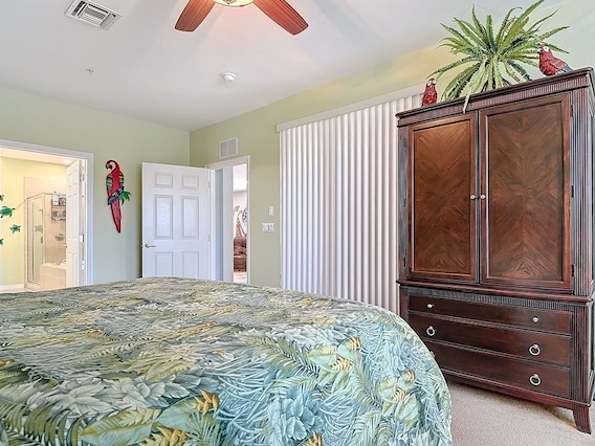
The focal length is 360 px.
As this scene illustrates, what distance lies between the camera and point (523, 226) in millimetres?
2016

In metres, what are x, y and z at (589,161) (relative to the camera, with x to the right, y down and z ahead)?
(1.52, -0.32, 1.85)

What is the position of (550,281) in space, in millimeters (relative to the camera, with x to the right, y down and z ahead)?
(1368, 315, 1912)

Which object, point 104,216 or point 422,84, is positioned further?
point 104,216

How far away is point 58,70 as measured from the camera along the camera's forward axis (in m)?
3.52

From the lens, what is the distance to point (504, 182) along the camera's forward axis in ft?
6.86

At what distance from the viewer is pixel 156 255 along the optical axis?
483 centimetres

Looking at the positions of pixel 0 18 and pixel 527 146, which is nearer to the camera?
pixel 527 146

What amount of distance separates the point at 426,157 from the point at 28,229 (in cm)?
743

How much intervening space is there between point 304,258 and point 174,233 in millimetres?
2024

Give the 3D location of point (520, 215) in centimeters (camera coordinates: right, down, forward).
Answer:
(127, -4, 203)

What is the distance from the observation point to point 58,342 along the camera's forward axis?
0.96 meters

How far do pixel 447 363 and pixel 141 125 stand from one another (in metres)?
4.72

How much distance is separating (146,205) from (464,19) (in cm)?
404

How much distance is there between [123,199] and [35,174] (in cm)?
349

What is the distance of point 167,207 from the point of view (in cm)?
497

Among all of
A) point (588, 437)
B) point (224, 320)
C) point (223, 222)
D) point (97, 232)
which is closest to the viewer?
point (224, 320)

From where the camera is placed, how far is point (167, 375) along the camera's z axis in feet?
2.48

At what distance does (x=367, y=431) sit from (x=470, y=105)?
1960 mm

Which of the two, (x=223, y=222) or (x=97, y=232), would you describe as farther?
(x=223, y=222)

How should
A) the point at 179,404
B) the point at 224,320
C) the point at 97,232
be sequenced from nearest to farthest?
1. the point at 179,404
2. the point at 224,320
3. the point at 97,232

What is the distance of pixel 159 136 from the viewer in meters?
5.30

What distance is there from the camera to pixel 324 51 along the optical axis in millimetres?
3111
